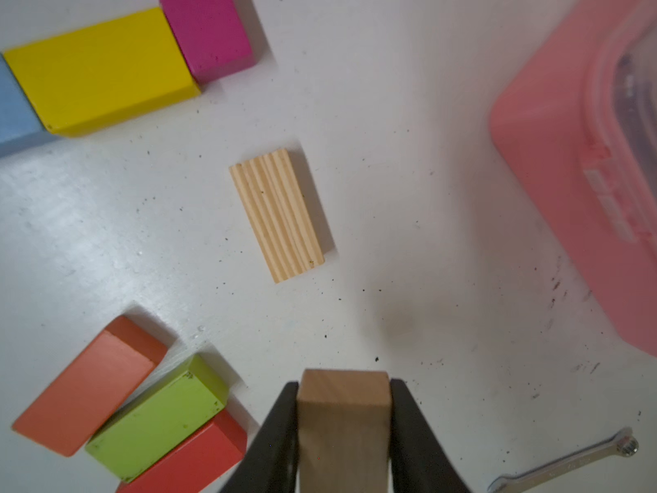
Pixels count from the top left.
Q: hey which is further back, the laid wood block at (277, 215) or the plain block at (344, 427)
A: the laid wood block
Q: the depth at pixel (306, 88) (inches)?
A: roughly 5.9in
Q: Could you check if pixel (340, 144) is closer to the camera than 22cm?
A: yes
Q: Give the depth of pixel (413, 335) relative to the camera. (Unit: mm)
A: roughly 197mm
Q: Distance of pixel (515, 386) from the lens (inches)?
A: roughly 9.1in
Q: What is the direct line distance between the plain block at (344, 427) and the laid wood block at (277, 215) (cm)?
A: roughly 9.7cm
